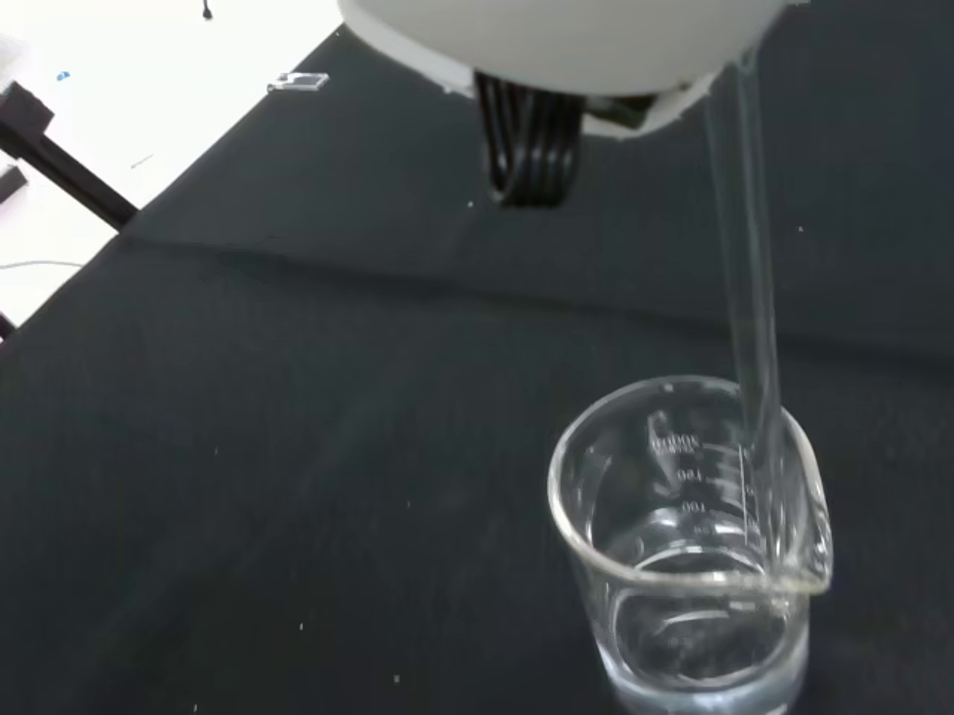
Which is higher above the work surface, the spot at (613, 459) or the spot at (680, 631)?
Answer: It's the spot at (613, 459).
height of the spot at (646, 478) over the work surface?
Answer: It's 6.6 cm up.
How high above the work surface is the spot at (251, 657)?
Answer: Its height is 0.0 cm.
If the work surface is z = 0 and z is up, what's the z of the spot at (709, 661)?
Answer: Its height is 4.5 cm.
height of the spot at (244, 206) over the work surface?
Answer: Its height is 0.0 cm.
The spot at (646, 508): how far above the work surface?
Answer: Its height is 5.4 cm.
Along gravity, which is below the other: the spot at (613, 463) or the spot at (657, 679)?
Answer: The spot at (657, 679) is lower.
